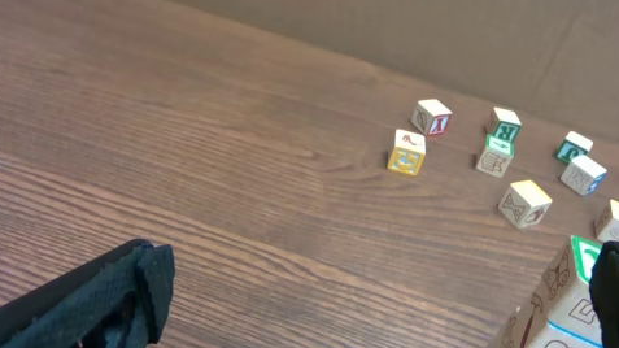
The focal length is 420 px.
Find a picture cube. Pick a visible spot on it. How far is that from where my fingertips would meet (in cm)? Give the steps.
Where the fingertips would meet: pixel (362, 265), depth ≈ 9.5 cm
Picture cube: pixel (432, 114), depth ≈ 47.4 cm
Ahead = object depth - fingertip depth = 47.4 - 9.5 = 37.9 cm
Right of the fingertips ≈ 7.5 cm
Down from the fingertips ≈ -3.5 cm
Distance = √(ahead² + right² + down²) = √(37.9² + 7.5² + (-3.5)²) = 38.8 cm
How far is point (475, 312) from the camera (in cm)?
29.6
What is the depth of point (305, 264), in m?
0.294
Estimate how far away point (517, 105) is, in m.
0.628
